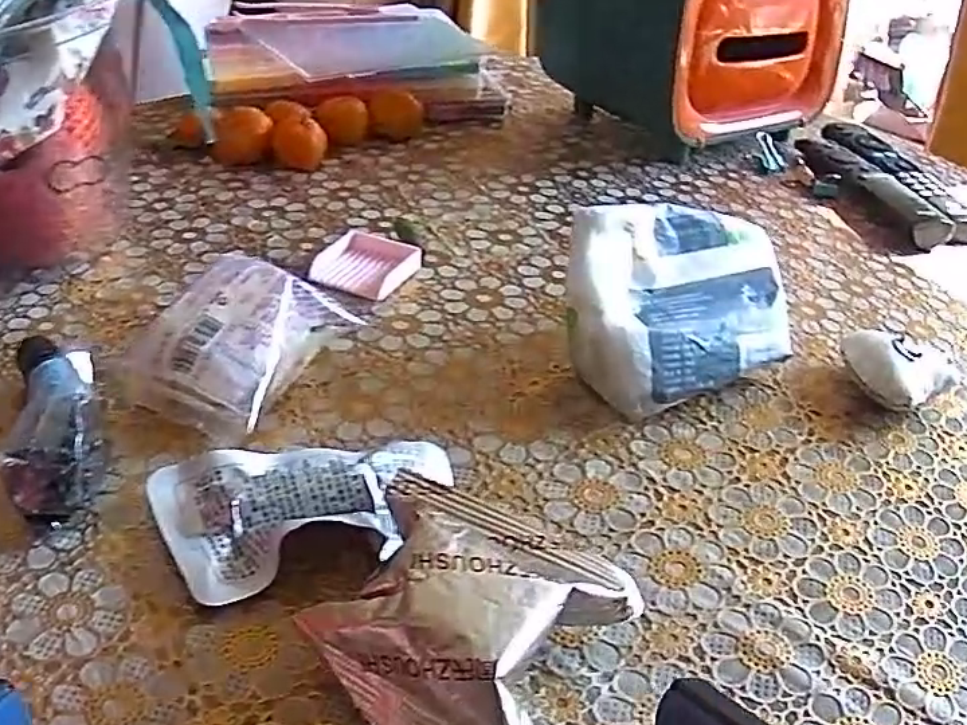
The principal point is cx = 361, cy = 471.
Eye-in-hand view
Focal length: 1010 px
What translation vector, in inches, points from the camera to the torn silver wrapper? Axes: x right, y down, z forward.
-1.0, 0.9, 14.0

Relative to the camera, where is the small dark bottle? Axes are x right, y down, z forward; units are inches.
-4.1, -0.3, 14.0

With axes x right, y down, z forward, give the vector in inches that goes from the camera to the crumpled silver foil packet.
1.3, 2.0, 11.1

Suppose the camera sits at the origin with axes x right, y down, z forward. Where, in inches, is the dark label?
5.6, -2.4, 16.3

